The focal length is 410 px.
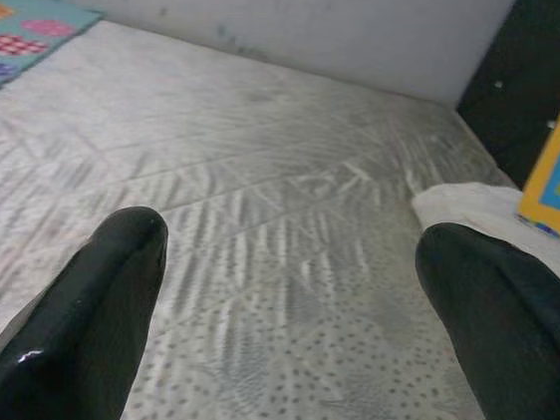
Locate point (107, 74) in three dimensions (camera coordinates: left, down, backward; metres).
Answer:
(0.432, -0.338, -0.992)

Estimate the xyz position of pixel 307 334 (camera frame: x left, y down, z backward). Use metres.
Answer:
(-0.036, 0.168, -0.544)

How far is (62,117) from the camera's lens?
0.798 metres

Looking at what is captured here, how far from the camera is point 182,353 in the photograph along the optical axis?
47.4cm

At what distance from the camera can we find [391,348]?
564 millimetres

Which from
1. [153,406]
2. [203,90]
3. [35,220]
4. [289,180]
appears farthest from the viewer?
[203,90]

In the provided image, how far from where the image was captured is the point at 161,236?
0.313 feet

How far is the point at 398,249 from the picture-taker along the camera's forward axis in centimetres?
75.1

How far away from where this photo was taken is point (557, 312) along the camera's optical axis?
65mm

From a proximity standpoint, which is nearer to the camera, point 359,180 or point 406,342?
point 406,342

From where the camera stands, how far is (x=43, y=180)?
0.643 metres

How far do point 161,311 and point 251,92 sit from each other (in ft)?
2.558

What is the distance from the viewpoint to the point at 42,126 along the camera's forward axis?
2.484 feet

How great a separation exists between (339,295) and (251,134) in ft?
1.554

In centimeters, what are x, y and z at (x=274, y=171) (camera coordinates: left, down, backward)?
(1.3, -8.1, -84.3)

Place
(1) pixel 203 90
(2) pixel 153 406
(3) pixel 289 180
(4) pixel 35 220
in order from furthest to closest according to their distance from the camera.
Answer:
(1) pixel 203 90 → (3) pixel 289 180 → (4) pixel 35 220 → (2) pixel 153 406

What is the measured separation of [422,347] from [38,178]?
65.0cm

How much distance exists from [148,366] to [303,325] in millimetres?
208

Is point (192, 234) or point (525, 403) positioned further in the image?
point (192, 234)

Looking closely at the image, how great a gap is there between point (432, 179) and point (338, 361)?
63.3cm

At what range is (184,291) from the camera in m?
0.544

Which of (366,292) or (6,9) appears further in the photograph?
(6,9)

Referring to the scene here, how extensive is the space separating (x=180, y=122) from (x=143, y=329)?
0.865m
